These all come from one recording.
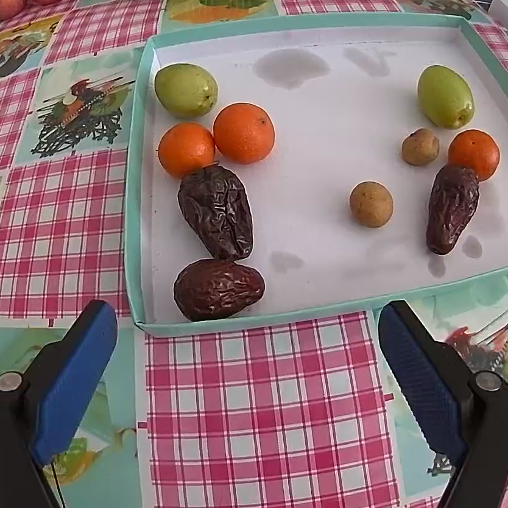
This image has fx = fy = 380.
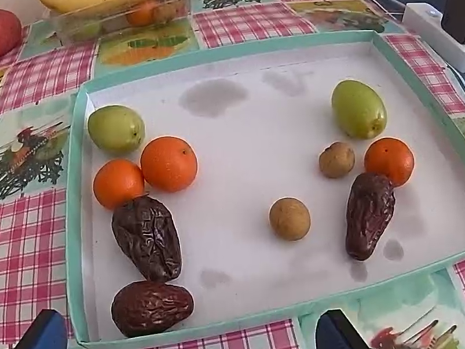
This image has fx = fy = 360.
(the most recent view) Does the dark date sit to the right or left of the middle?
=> left
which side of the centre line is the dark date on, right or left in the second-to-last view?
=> right
